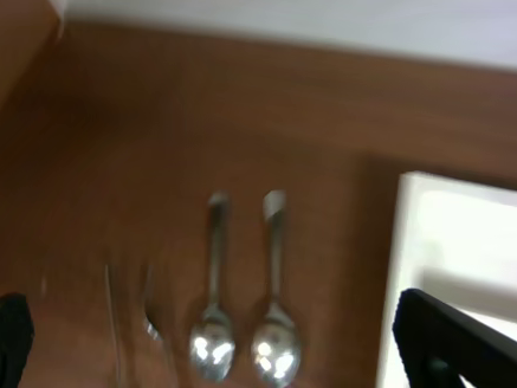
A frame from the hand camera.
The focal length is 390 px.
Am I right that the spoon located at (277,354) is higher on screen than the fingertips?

no

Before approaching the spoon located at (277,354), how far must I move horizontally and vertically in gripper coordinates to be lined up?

0.054 metres to the right / 0.223 metres down

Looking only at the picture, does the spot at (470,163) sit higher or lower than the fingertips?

higher

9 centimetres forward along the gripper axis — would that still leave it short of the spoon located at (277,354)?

yes

